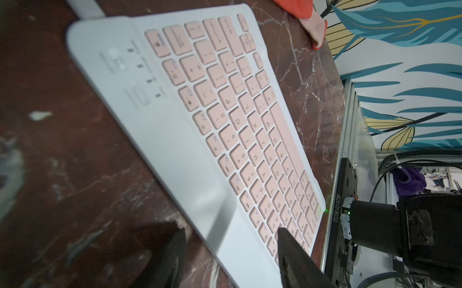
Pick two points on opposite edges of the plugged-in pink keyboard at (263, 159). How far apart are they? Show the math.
Actual size ~ 24.3 cm
Edge pixels: (192, 22), (309, 247)
Size in the image = sqrt((309 - 192)**2 + (247 - 22)**2) = 254 px
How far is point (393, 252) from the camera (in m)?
0.209
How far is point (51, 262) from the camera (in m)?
0.065
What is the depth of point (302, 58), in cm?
23.4
